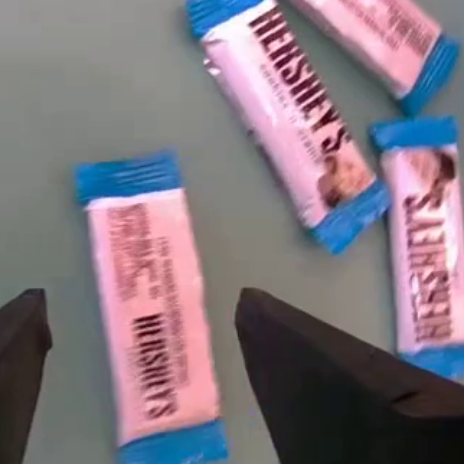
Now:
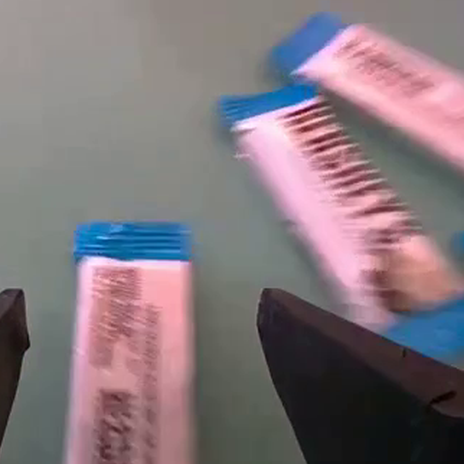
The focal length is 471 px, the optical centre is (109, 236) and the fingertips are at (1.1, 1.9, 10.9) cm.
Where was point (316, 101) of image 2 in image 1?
[271, 5]
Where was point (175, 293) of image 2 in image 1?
[177, 220]
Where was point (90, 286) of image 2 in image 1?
[104, 229]
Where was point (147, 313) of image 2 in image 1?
[158, 244]
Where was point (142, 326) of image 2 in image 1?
[156, 255]
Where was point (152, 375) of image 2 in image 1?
[172, 295]
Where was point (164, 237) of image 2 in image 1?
[158, 166]
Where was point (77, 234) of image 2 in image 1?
[78, 176]
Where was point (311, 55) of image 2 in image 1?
out of view
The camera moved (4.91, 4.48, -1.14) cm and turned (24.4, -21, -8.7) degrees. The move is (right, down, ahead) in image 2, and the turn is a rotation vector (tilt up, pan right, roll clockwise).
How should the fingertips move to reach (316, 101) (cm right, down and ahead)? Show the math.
In image 1: (271, 5)
Lens distortion: small
Corrected for the turn = (271, 5) rotated by (-24.4, 21, 8.7) degrees = (496, 242)
Parallax in x = 496 - 316 = 180 px
Pixels from centre = 496 - 109 = 387 px
Depth = (focal length * move right - pixels from centre * move ahead) / parallax = (471 * 4.91 - 387 * (-1.14)) / 180 = (2312.61 - (-441.18)) / 180 = 2753.79 / 180 = 15.3 cm
Right of the camera = (x - centre x) * depth / focal length = (316 - 109) * 15.3 / 471 = 6.7 cm
Down from the camera = (y - centre y) * depth / focal length = (101 - 236) * 15.3 / 471 = -4.4 cm
Offset = (right, down, depth) - fingertips = (6.7, -4.4, 15.3) - (1.1, 1.9, 10.9) = (5.6, -6.3, 4.4) cm
If I closed now, would that point be between the fingertips? no
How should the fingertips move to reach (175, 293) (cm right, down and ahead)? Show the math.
In image 1: (177, 220)
Lens distortion: small
Corrected for the turn = (177, 220) rotated by (-24.4, 21, 8.7) degrees = (376, 475)
Parallax in x = 376 - 175 = 201 px
Pixels from centre = 376 - 109 = 267 px
Depth = (focal length * move right - pixels from centre * move ahead) / parallax = (471 * 4.91 - 267 * (-1.14)) / 201 = (2312.61 - (-304.38)) / 201 = 2616.99 / 201 = 13.0 cm
Right of the camera = (x - centre x) * depth / focal length = (175 - 109) * 13.0 / 471 = 1.8 cm
Down from the camera = (y - centre y) * depth / focal length = (293 - 236) * 13.0 / 471 = 1.6 cm
Offset = (right, down, depth) - fingertips = (1.8, 1.6, 13.0) - (1.1, 1.9, 10.9) = (0.7, -0.3, 2.1) cm
If I closed now, would that point be between the fingertips? no
